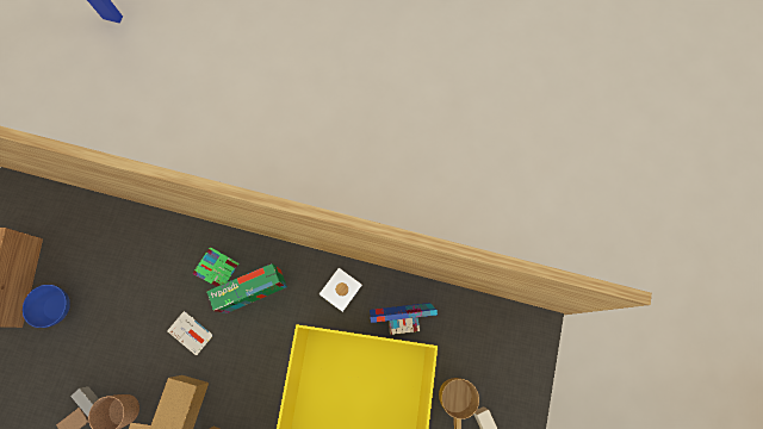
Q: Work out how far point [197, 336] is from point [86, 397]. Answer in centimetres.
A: 24
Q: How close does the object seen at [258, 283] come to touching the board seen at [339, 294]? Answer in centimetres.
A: 7
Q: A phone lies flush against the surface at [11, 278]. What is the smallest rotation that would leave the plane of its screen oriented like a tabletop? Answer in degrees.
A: 90
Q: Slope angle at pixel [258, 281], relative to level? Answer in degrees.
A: 0
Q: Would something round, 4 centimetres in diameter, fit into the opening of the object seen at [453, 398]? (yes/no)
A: yes
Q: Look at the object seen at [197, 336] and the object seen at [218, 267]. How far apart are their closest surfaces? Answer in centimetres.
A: 8
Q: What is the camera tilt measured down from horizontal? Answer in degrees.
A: 75
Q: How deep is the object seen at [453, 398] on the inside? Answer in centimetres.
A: 6
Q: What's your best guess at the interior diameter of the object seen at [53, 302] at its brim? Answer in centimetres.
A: 9
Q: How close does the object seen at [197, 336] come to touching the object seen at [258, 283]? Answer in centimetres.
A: 5
